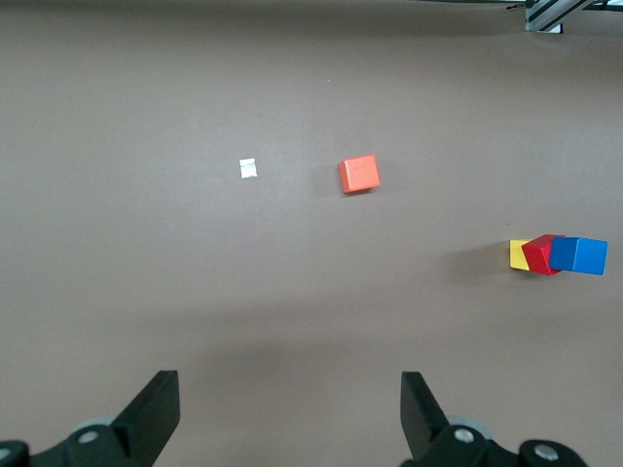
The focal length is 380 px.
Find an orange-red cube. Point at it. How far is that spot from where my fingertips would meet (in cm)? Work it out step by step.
Where the fingertips would meet: pixel (290, 380), depth ≈ 16.4 cm
Orange-red cube: pixel (359, 174), depth ≈ 57.9 cm
Ahead = object depth − fingertip depth = 57.9 − 16.4 = 41.5 cm
Right of the fingertips ≈ 8.0 cm
Down from the fingertips ≈ -15.9 cm
Distance = √(ahead² + right² + down²) = √(41.5² + 8.0² + (-15.9)²) = 45.2 cm
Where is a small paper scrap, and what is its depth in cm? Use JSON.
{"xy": [248, 168], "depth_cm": 61.0}
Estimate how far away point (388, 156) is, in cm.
63.8
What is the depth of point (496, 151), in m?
0.663
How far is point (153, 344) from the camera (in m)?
0.603
